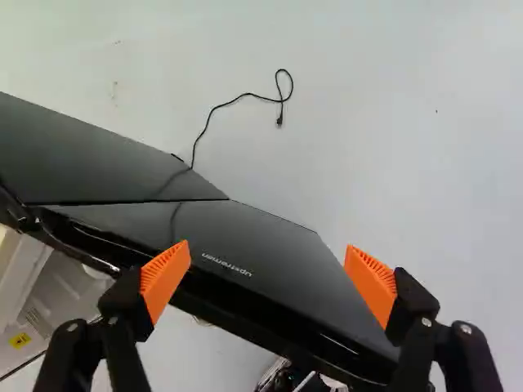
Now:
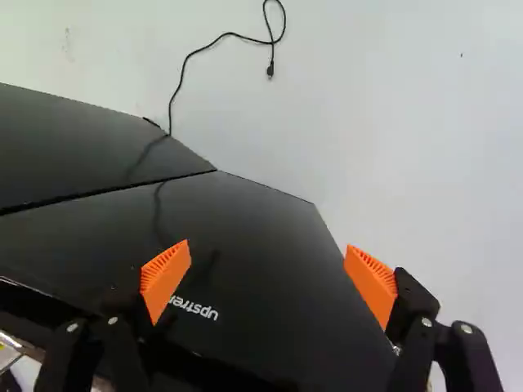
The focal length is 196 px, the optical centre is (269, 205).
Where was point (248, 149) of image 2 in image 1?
[258, 183]
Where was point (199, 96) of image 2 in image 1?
[220, 139]
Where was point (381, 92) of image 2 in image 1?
[371, 140]
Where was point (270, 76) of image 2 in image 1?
[280, 125]
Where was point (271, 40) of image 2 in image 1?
[281, 99]
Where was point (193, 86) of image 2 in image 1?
[215, 131]
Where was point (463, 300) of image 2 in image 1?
hidden
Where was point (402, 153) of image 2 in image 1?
[393, 191]
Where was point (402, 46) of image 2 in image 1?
[386, 106]
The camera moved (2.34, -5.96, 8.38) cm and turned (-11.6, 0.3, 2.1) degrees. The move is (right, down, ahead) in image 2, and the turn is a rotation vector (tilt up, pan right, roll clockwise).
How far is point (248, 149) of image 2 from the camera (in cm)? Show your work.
In image 1: (258, 183)
Lens distortion: small
Corrected for the turn = (258, 183) rotated by (11.6, -0.3, -2.1) degrees = (255, 142)
Disparity in x = 255 - 248 = 7 px, too small to triangulate
Depth by eye ≈ 86.3 cm
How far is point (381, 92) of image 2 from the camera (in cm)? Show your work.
In image 1: (371, 140)
Lens distortion: small
Corrected for the turn = (371, 140) rotated by (11.6, -0.3, -2.1) degrees = (376, 88)
Disparity in x = 376 - 381 = -5 px, too small to triangulate
Depth by eye ≈ 77.5 cm
